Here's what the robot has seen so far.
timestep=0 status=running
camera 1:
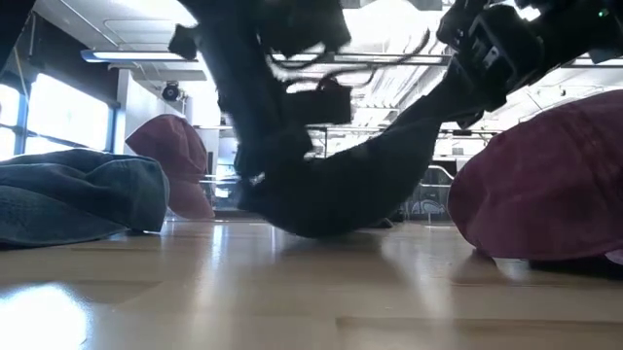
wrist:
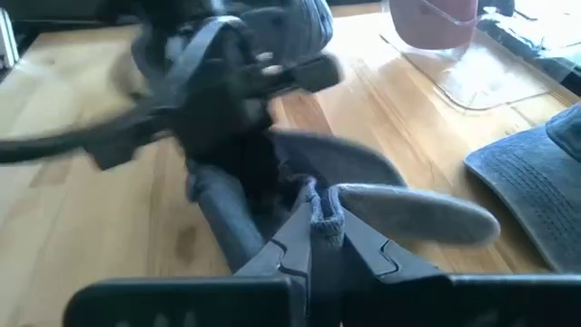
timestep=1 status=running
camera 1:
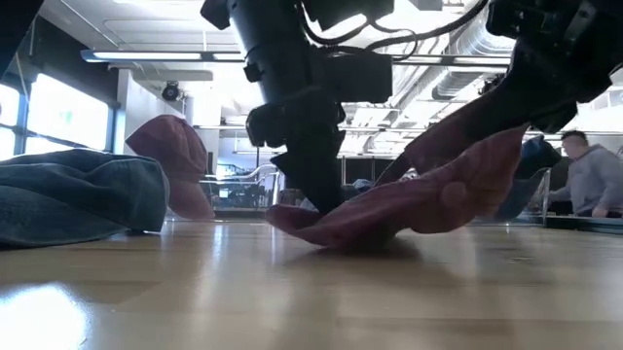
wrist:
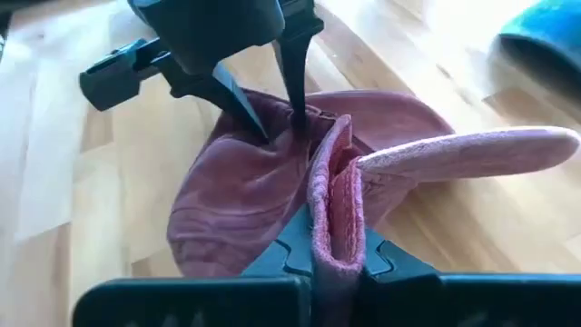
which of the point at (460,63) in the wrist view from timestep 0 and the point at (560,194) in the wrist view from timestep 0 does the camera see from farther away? point at (460,63) in the wrist view from timestep 0
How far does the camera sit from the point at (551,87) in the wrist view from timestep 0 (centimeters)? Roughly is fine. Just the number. 36
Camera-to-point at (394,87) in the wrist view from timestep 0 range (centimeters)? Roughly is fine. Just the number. 37
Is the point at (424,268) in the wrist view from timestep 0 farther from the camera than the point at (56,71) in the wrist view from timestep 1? No.
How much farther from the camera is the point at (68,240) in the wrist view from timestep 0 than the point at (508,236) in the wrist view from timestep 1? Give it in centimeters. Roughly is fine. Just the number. 5
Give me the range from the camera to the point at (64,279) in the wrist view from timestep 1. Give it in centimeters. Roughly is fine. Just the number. 20
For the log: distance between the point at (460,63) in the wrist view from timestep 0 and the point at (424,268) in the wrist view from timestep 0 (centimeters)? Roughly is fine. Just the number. 43
